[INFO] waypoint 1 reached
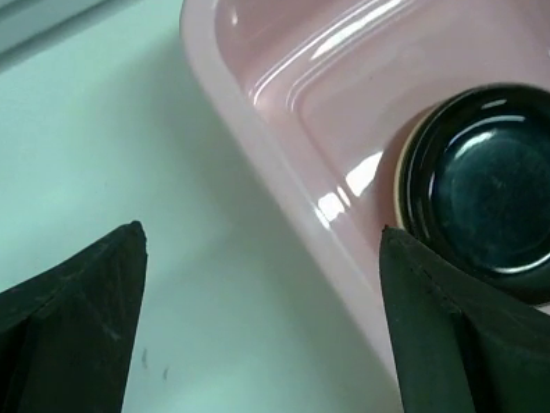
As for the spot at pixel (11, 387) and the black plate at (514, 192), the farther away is the black plate at (514, 192).
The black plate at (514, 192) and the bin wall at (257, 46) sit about 20 centimetres from each other.
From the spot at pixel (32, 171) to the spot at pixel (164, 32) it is 13 centimetres.
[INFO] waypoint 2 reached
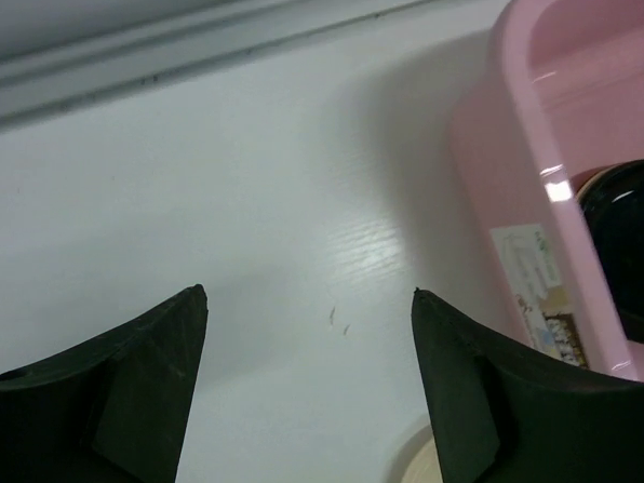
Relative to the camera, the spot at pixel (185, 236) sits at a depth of 33 centimetres.
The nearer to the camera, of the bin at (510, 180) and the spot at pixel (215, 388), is the bin at (510, 180).
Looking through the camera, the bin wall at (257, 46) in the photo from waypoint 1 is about 35 centimetres away.
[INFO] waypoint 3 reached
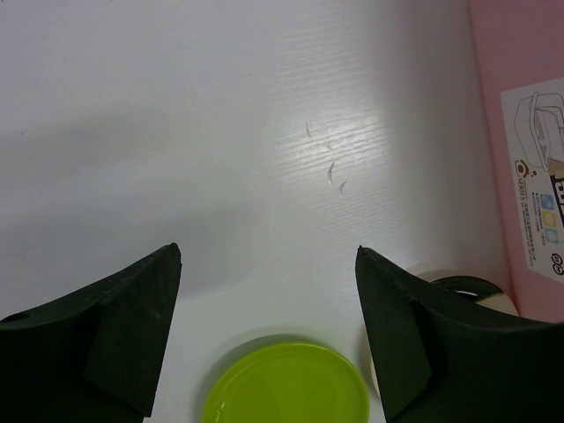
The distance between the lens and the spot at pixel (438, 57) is 28 centimetres.
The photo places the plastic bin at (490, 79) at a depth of 27 centimetres.
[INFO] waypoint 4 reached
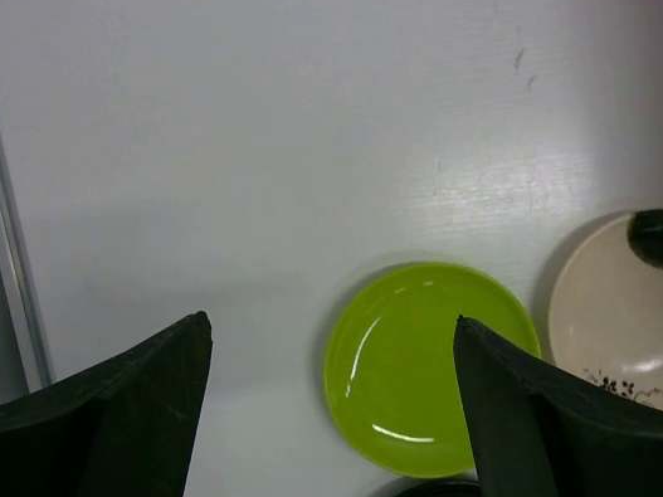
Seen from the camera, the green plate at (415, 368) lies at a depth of 34 centimetres.
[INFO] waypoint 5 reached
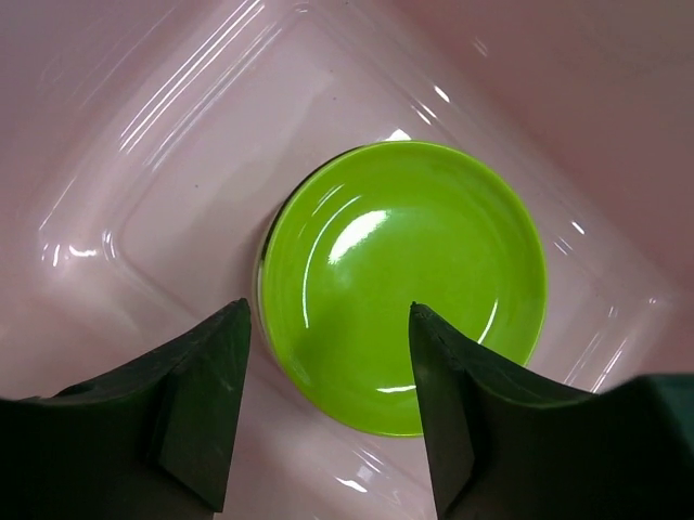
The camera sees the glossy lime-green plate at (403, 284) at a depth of 22 centimetres.
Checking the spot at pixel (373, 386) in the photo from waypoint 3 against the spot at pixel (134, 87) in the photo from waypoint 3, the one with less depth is the spot at pixel (134, 87) in the photo from waypoint 3.
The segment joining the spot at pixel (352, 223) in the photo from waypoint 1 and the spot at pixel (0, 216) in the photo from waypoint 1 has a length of 23 centimetres.
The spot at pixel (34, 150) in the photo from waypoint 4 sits 34 centimetres from the camera.
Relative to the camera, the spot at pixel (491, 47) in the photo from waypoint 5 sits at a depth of 25 centimetres.
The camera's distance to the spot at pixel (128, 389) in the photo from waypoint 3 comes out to 10 centimetres.
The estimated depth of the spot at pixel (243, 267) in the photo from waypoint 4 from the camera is 34 centimetres.
